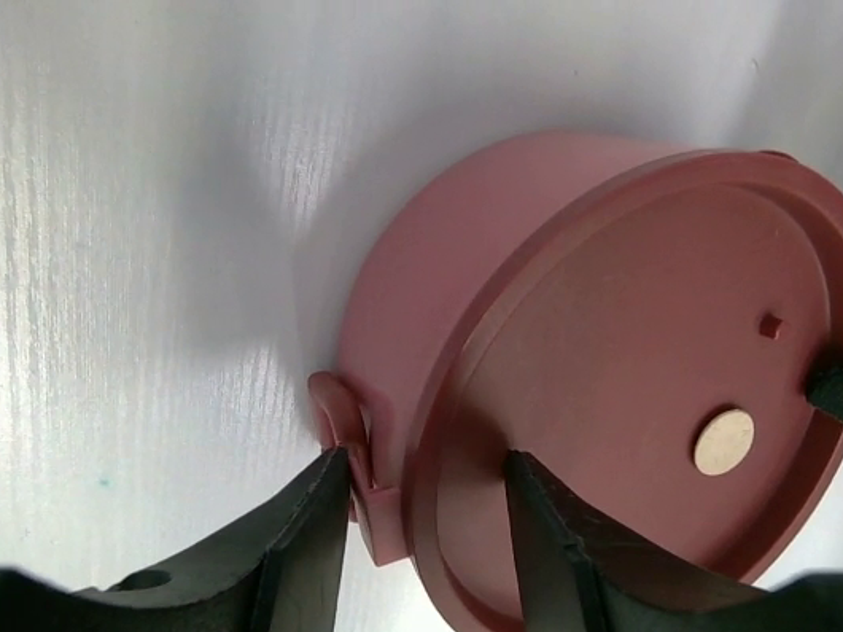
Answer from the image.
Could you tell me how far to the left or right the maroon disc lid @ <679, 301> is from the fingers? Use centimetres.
My estimate is 6.0 cm to the right.
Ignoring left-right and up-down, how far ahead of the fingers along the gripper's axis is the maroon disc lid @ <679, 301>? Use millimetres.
33 mm more.
